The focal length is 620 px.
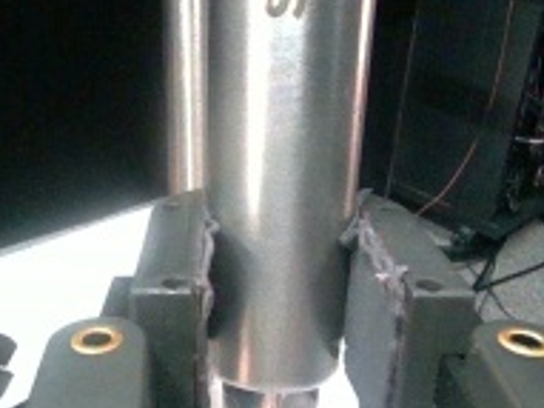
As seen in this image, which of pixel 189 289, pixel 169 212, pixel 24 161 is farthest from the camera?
pixel 24 161

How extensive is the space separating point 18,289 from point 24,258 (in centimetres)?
5.0

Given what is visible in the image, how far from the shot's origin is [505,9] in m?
1.465

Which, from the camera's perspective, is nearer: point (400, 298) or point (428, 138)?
point (400, 298)

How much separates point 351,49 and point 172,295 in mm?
44

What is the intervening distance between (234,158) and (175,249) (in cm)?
1.7

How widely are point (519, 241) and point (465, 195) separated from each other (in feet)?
0.903

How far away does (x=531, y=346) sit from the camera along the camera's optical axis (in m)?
0.073

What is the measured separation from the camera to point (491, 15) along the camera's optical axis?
149.3cm

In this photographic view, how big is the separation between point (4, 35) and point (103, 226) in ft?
2.703

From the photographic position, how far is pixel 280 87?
0.089 m

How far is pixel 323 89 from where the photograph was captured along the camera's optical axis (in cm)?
9.0

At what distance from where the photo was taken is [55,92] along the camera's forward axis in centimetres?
140.8

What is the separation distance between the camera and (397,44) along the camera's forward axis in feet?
5.382

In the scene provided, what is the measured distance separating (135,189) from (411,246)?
5.407 feet

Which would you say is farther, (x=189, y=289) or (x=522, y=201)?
(x=522, y=201)

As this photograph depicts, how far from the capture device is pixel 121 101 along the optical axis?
1532 mm

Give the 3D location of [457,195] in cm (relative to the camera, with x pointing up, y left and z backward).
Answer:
(2.2, -49.4, -172.8)

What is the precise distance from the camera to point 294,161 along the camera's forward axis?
0.299ft

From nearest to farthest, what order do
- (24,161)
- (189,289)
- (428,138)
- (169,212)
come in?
(189,289) → (169,212) → (24,161) → (428,138)

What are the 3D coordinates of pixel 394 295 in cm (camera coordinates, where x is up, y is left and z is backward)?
(-1.2, -1.5, -8.1)

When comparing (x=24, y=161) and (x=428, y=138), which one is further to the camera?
(x=428, y=138)

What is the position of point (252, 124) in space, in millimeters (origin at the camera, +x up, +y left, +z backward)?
(12, 3, -90)
